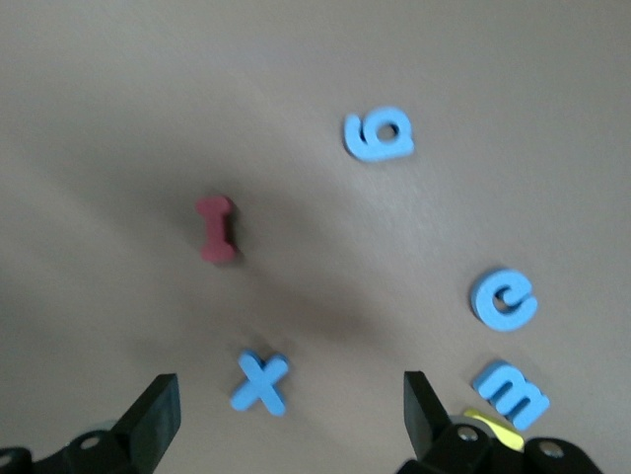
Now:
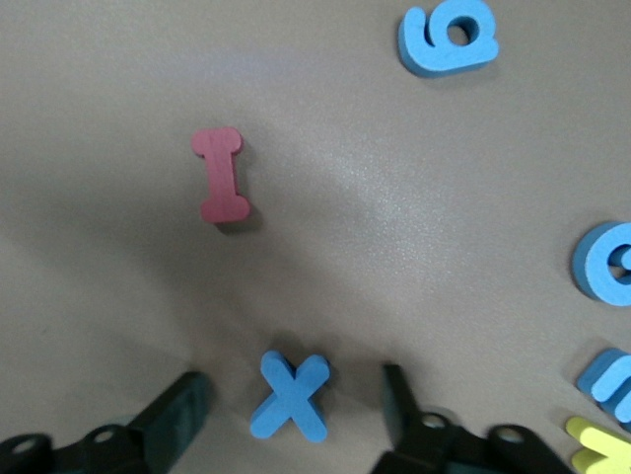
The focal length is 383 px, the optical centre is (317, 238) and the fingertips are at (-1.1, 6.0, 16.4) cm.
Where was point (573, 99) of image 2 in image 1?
[469, 183]
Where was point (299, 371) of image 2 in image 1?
[267, 365]
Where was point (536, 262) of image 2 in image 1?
[443, 296]
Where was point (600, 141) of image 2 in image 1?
[489, 212]
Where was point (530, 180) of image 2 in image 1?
[438, 237]
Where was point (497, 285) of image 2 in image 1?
[414, 312]
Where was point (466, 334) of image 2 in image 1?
[393, 346]
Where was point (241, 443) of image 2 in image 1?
[224, 413]
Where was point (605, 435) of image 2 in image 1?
[491, 423]
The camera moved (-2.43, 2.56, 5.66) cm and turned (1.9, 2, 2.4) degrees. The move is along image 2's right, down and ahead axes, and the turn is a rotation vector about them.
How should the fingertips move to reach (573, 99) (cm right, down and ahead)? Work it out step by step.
Match in image 1: (469, 183)
Lens distortion: small
Corrected for the turn = (469, 183) rotated by (-1.9, -2, -2.4) degrees = (451, 191)
Parallax in x = 451 − 573 = -122 px
Pixels from centre = 451 − 317 = 134 px
Depth = (focal length × move right − pixels from centre × move ahead) / parallax = (383 × (-2.43) − 134 × 5.66) / (-122) = (-930.69 − 758.44) / (-122) = -1689.13 / (-122) = 13.8 cm
Right of the camera = (x − centre x) × depth / focal length = (573 − 317) × 13.8 / 383 = 9.2 cm
Down from the camera = (y − centre y) × depth / focal length = (99 − 238) × 13.8 / 383 = -5.0 cm
Offset = (right, down, depth) − fingertips = (9.2, -5.0, 13.8) − (-1.1, 6.0, 16.4) = (10.3, -11.0, -2.6) cm
Between the fingers? no
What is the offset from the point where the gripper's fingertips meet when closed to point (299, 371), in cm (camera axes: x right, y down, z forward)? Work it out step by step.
Match in image 1: (267, 365)
Lens distortion: small
Corrected for the turn = (267, 365) rotated by (-1.9, -2, -2.4) degrees = (258, 382)
Parallax in x = 258 − 299 = -41 px
Pixels from centre = 258 − 317 = -59 px
Depth = (focal length × move right − pixels from centre × move ahead) / parallax = (383 × (-2.43) − (-59) × 5.66) / (-41) = (-930.69 − (-333.94)) / (-41) = -596.75 / (-41) = 14.6 cm
Right of the camera = (x − centre x) × depth / focal length = (299 − 317) × 14.6 / 383 = -0.7 cm
Down from the camera = (y − centre y) × depth / focal length = (371 − 238) × 14.6 / 383 = 5.1 cm
Offset = (right, down, depth) − fingertips = (-0.7, 5.1, 14.6) − (-1.1, 6.0, 16.4) = (0.4, -0.9, -1.8) cm
Between the fingers? maybe
